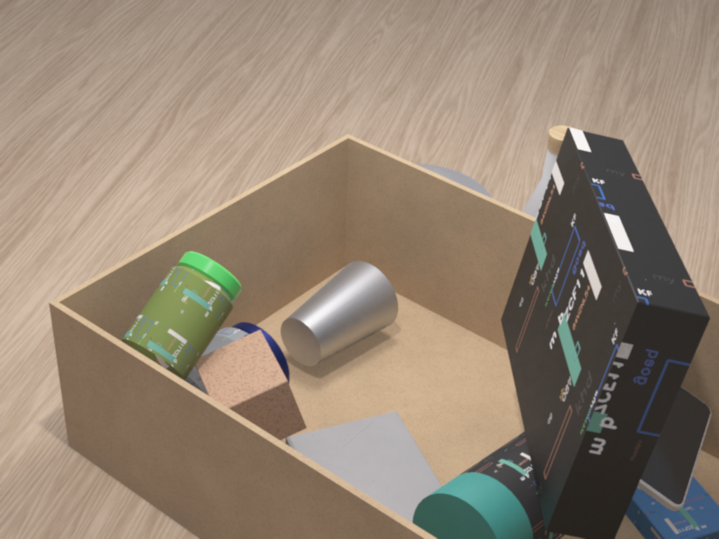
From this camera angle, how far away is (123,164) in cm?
165.6

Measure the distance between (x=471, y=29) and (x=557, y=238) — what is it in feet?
3.193

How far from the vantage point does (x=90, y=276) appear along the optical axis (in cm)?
146.1

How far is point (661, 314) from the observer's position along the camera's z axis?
874 mm

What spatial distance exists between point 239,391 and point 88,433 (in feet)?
0.608

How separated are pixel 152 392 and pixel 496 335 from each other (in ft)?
1.387

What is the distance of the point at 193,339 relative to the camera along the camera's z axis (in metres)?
1.113

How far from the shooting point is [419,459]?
1196 mm

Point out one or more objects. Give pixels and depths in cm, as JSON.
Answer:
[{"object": "jar", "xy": [184, 314], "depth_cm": 111.0}, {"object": "cup", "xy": [340, 314], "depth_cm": 130.9}]

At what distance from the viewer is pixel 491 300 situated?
135.3 centimetres

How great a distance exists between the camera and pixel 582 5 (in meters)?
2.087

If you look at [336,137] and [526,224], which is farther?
[336,137]

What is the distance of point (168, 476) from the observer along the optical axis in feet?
3.730

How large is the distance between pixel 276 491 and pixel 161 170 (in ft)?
2.322

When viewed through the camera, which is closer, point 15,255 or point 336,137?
point 15,255

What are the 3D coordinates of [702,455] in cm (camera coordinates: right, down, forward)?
(32.6, 17.7, 124.9)

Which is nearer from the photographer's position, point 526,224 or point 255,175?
point 526,224

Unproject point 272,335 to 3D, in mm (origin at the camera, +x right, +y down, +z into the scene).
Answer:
(-92, 69, 1380)
